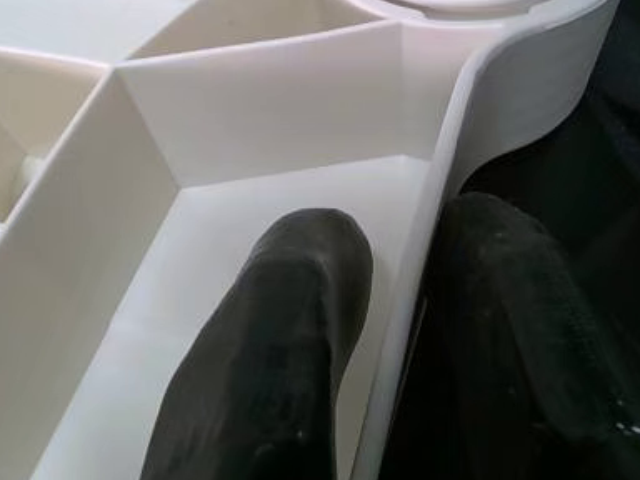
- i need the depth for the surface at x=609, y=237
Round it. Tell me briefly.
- Close to 5 inches.
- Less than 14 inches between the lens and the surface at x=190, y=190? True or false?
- true
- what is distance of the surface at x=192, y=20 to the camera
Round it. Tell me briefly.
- 5 inches.
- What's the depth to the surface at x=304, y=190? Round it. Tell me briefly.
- Estimated at 6 inches.
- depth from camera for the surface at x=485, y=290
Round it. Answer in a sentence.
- The camera is 3 inches from the surface at x=485, y=290.
